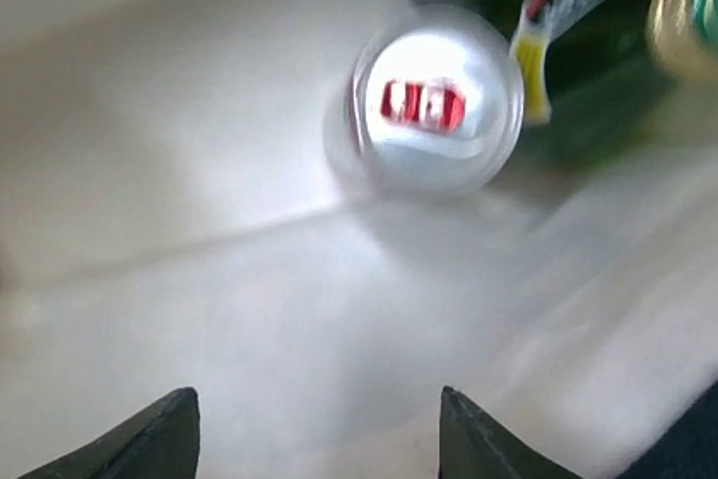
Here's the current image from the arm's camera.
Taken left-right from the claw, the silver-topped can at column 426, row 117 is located 30 millimeters right.
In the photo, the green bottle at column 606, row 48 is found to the right of the gripper.
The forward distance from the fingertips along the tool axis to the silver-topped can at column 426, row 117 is 91 millimeters.
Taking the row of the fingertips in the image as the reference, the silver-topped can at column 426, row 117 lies above it.
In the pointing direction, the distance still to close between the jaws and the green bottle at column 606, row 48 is 100 millimeters.
